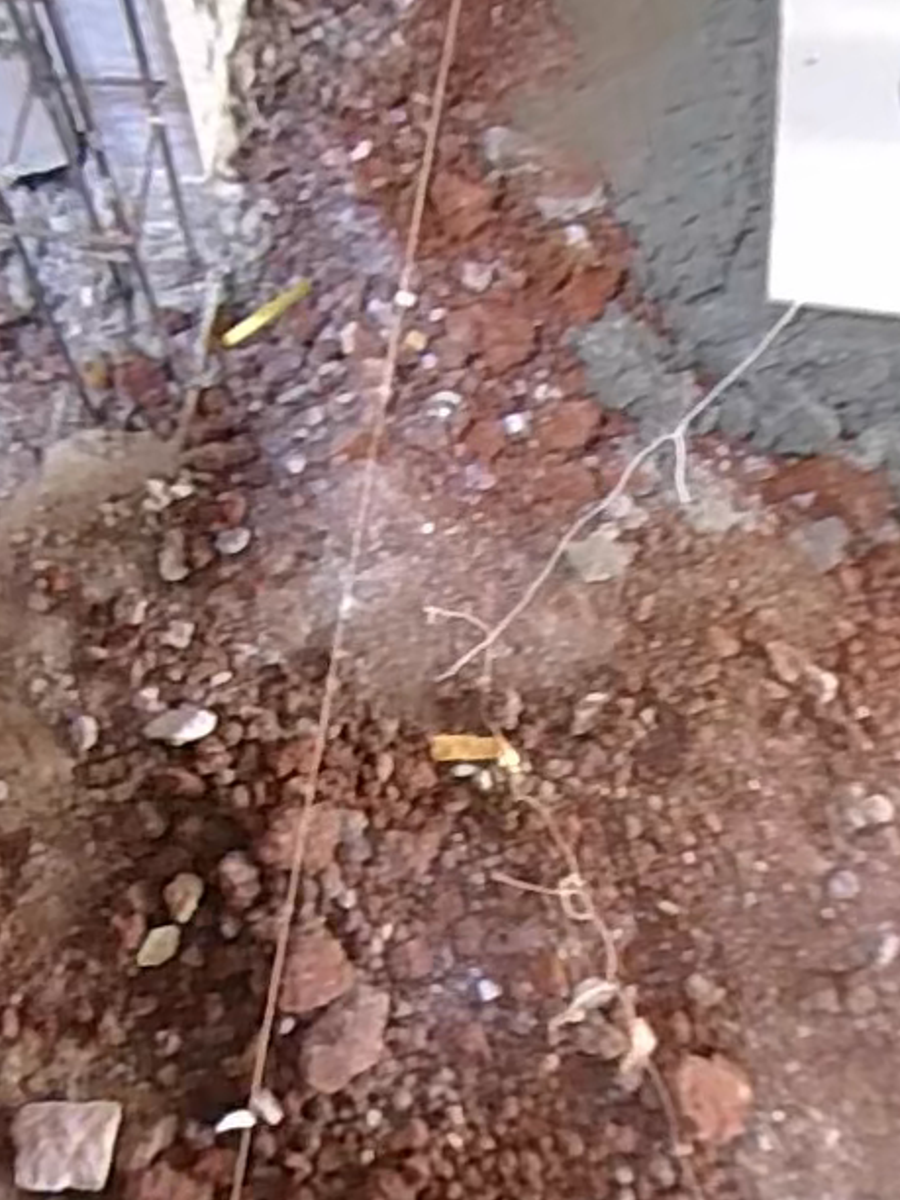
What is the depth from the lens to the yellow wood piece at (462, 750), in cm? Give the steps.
Opposite edges: (428, 747), (506, 747)
Physical span across the line of sight ≈ 4.5 cm
Span in the image = 506 - 428 = 78 px
Focal length ≈ 1150 px
Distance = focal length × physical span / span in the image = 1150 × 4.5 / 78 = 66.3 cm
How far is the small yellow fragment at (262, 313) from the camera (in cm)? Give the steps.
Opposite edges: (222, 347), (310, 281)
Physical span across the line of sight ≈ 7.5 cm
Span in the image = √((310 - 222)² + (347 - 281)²) = 110 px
Distance = focal length × physical span / span in the image = 1150 × 7.5 / 110 = 78.4 cm
